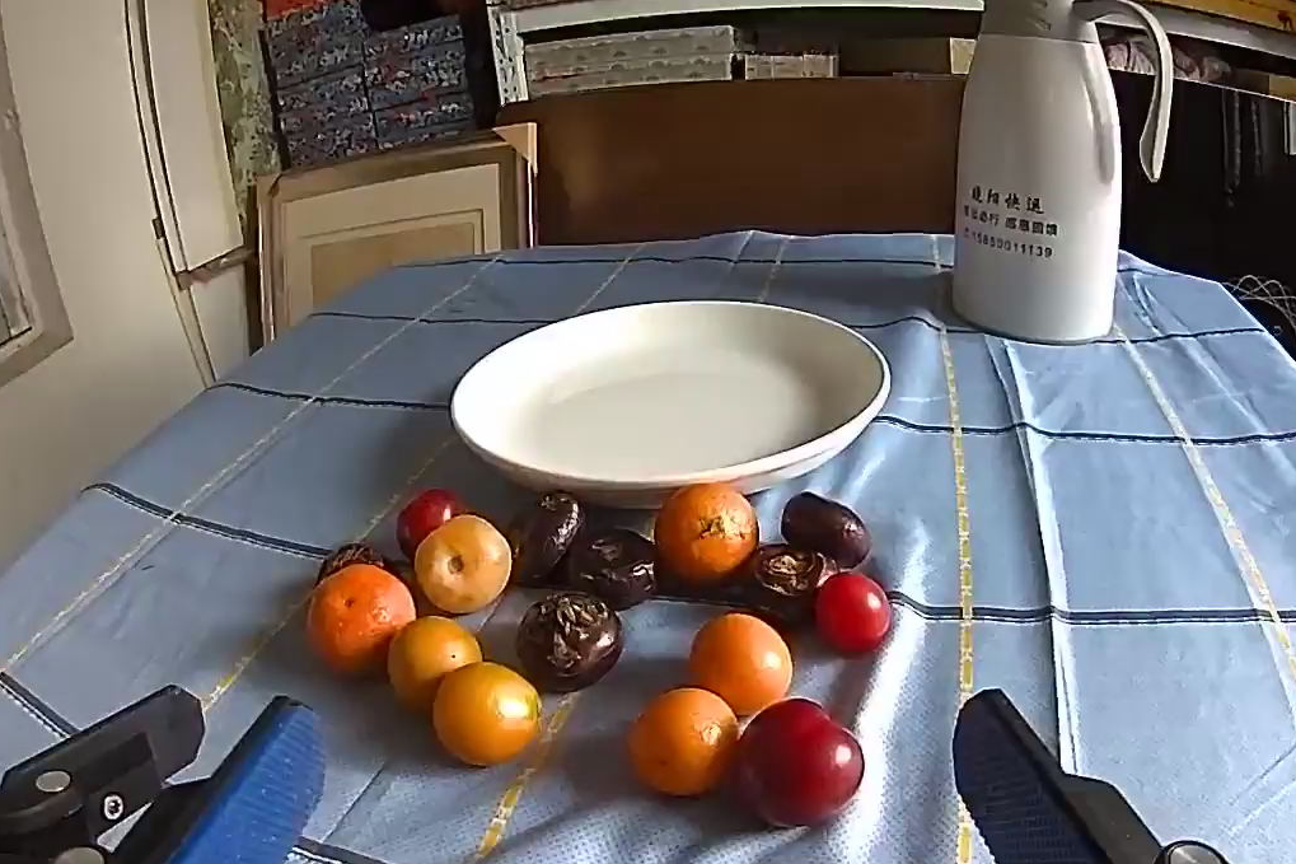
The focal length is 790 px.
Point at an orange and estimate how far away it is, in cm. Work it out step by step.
Location: (684, 736)
Edge pixels: (627, 741), (735, 741)
Apparent size = 735 − 627 = 108 px
Actual size ≈ 3.5 cm
Depth = focal length × actual size ÷ apparent size = 790 × 3.5 ÷ 108 = 25.6 cm
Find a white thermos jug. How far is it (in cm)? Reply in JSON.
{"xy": [1037, 144], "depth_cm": 48.2}
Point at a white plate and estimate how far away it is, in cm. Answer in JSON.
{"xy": [635, 402], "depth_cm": 50.0}
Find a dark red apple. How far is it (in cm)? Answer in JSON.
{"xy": [798, 759], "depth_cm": 22.3}
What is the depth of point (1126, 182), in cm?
108.2
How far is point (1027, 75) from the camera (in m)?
0.468
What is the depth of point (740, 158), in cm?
130.6
